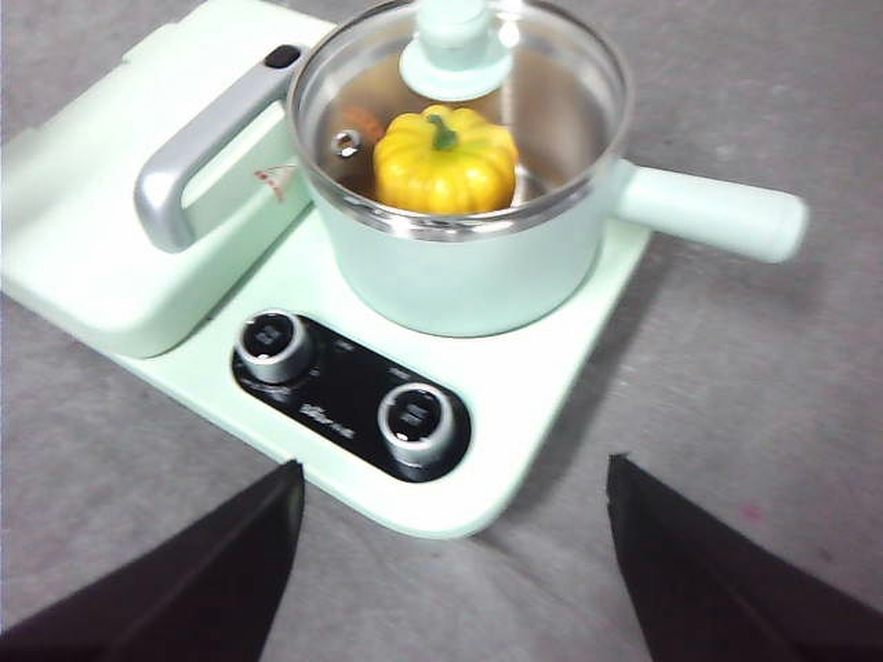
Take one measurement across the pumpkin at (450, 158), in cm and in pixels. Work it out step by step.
True size ≈ 7.7 cm
Edge pixels: (372, 154), (517, 163)
Apparent size = sqrt((517 - 372)^2 + (163 - 154)^2) = 145 px
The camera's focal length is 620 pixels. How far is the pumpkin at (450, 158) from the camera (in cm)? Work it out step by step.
Depth = focal length * true size / apparent size = 620 * 7.7 / 145 = 32.9 cm
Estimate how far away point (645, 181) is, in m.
0.29
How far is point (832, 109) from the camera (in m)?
0.48
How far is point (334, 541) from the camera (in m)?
0.33
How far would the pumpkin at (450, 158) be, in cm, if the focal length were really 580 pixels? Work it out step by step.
Depth = focal length * true size / apparent size = 580 * 7.7 / 145 = 30.8 cm
